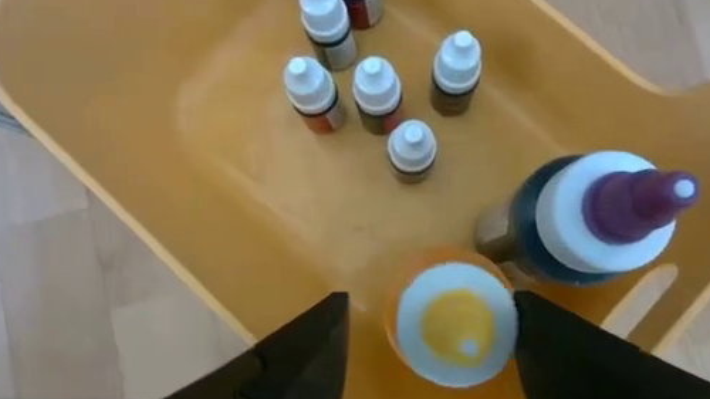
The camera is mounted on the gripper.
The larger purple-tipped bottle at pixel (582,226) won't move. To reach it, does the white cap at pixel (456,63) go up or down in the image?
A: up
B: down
B
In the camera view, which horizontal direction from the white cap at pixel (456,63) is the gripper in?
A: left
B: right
A
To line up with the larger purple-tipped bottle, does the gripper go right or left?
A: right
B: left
A
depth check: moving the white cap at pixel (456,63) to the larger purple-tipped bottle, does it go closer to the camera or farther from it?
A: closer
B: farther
A
